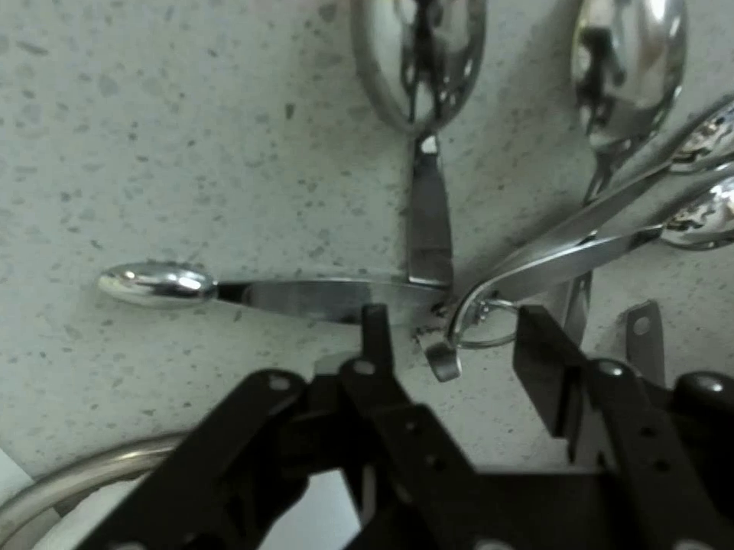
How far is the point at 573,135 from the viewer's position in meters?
0.161

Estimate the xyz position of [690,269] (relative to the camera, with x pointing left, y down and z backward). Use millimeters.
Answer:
(-129, -2, -227)

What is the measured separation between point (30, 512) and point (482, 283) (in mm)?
159

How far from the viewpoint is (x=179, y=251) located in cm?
13.9

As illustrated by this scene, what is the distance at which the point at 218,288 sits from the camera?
0.486ft

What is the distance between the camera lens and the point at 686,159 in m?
0.176

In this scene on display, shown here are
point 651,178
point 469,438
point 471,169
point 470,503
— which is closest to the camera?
point 470,503

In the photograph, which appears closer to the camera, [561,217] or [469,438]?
[561,217]

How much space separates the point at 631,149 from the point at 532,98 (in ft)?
0.110

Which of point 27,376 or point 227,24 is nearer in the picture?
point 227,24

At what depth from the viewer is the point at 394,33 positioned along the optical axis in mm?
118

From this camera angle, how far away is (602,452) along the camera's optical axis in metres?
0.100

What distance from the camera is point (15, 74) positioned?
0.103 meters

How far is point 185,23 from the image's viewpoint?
4.25 inches

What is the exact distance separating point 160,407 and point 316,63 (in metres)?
0.114

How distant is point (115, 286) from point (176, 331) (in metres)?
0.023

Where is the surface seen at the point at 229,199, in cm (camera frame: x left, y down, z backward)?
(3.3, -1.8, -13.5)

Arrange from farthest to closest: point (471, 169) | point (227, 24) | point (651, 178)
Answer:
1. point (651, 178)
2. point (471, 169)
3. point (227, 24)

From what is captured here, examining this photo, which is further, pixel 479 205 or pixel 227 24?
pixel 479 205

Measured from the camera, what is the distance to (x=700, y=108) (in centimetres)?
17.2

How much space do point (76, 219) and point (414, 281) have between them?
0.092 metres

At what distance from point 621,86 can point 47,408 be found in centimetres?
17.7

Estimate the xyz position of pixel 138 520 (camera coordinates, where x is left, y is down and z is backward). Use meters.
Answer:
(0.033, 0.036, -0.081)
